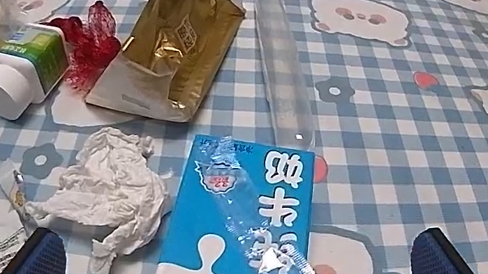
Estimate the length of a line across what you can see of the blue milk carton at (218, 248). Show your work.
Real size ≈ 6.3 cm
Endpoints: (164, 239), (303, 263)
Size in the image = √((303 − 164)² + (263 − 239)²) = 141 px
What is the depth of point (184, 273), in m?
0.174
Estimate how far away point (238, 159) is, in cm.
21.8
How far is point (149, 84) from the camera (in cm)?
25.2
